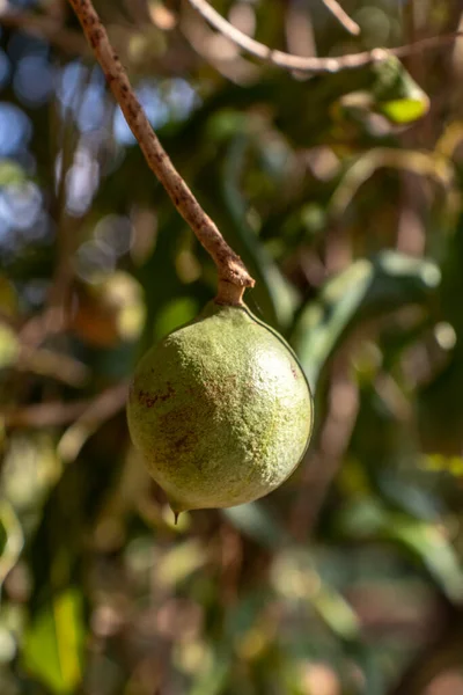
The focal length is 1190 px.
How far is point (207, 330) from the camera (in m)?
0.190
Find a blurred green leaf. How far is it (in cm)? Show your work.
Pixel: (359, 302)
Edge pixels: (293, 346), (426, 260)
Span in the image = √((426 − 293)² + (346 − 260)²) = 158 px
True span ≈ 3.6 cm
Depth = focal length × true span / span in the image = 1190 × 3.6 / 158 = 27.1 cm
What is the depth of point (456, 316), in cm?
27.3
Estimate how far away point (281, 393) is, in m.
0.190
